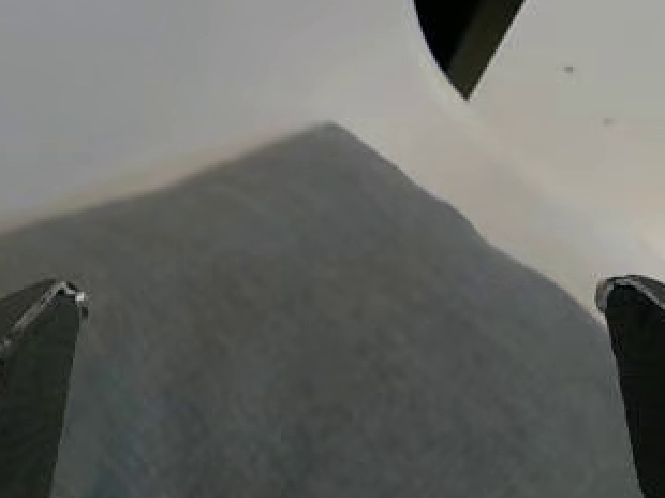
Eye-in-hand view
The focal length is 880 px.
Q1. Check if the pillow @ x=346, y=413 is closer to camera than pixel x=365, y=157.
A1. yep

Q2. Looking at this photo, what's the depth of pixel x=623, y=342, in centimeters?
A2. 11.0

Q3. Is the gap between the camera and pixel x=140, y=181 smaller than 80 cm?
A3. yep

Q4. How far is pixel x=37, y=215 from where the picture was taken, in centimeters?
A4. 34.8

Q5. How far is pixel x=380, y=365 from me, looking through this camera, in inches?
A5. 13.3

